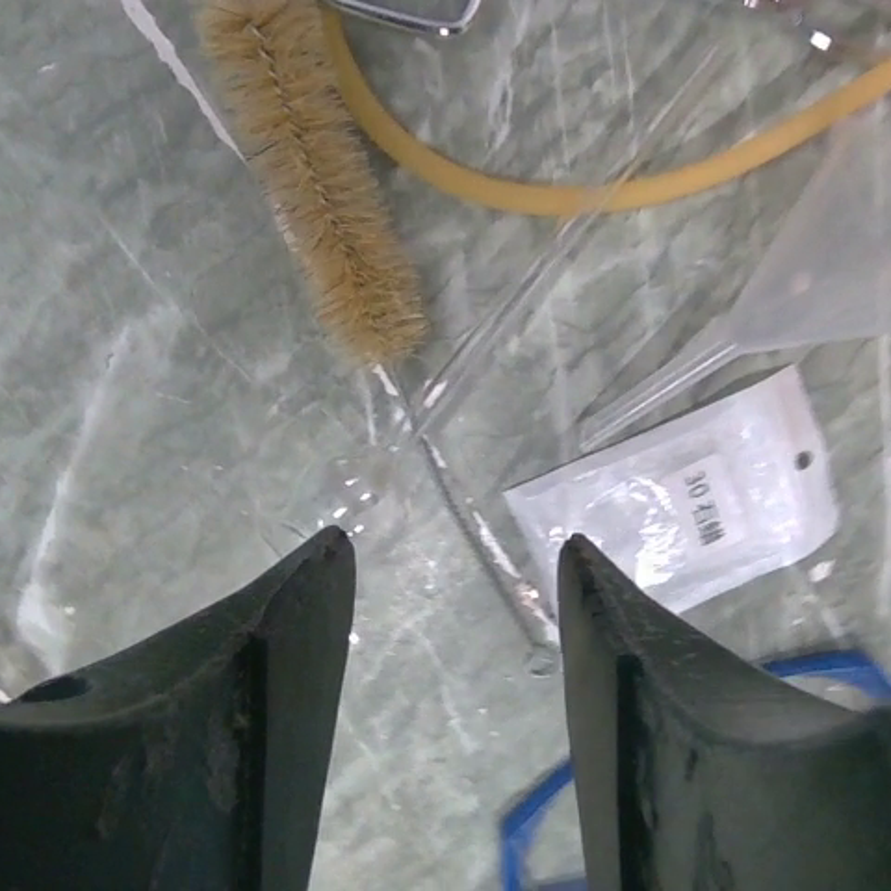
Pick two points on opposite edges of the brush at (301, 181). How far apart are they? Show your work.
Physical size: about 2.5 cm
Endpoints: (267, 194), (365, 158)
Size in pixels = sqrt((365 - 267)^2 + (194 - 158)^2) = 104 px
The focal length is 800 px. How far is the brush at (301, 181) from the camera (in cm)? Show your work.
Distance = focal length * physical size / size in pixels = 800 * 2.5 / 104 = 19.2 cm
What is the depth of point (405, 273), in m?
0.20
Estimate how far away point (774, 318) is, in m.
0.23
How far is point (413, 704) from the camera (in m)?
0.24
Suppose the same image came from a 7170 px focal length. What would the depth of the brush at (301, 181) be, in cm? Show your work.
Distance = focal length * physical size / size in pixels = 7170 * 2.5 / 104 = 172.4 cm
